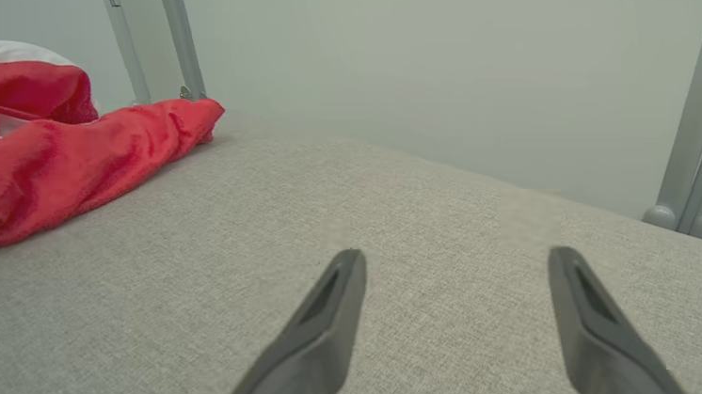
Guess how far the garment at 16,151 is from the lens.
0.342 metres
which is nearer, the surface at 213,175 or the surface at 426,272
The surface at 426,272
The surface at 206,127: less than 0.2 metres from camera? Answer yes or no.
No
How far back from the lens is the surface at 560,74?
0.562 metres
What is the distance between the garment at 16,151 and the surface at 560,74, measured point to point?
0.542 metres
